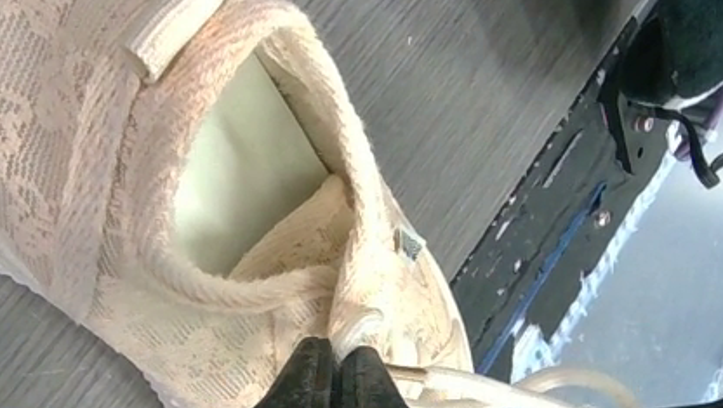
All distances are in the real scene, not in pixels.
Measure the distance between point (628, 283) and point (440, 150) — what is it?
24.2 cm

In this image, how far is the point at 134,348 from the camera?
140mm

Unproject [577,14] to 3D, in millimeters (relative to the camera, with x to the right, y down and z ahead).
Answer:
(97, -85, 346)

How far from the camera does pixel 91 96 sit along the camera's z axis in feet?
0.343

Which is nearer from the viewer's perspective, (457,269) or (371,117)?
(371,117)

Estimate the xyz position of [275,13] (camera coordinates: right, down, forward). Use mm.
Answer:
(-12, -26, 106)

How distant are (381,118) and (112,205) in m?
0.164

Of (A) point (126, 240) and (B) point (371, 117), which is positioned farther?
(B) point (371, 117)

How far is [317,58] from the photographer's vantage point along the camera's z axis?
4.82 inches

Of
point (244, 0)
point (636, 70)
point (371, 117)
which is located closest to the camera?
point (244, 0)

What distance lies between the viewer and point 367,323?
151mm

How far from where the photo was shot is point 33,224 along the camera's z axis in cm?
11.9

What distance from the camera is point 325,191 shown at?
0.499ft

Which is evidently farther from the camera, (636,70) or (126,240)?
(636,70)

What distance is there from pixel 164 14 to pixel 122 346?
0.071 m

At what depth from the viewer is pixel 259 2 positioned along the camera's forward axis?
10.6 centimetres

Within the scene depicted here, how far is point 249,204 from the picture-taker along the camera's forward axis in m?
0.143

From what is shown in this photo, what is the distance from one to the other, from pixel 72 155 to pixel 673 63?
0.237 meters

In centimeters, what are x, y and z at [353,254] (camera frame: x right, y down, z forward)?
(-0.2, 1.0, 14.9)

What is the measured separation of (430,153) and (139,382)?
5.46 inches

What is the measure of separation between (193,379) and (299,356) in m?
0.035

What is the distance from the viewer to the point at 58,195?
0.114 meters

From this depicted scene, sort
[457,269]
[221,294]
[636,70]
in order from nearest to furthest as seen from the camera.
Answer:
[221,294], [457,269], [636,70]
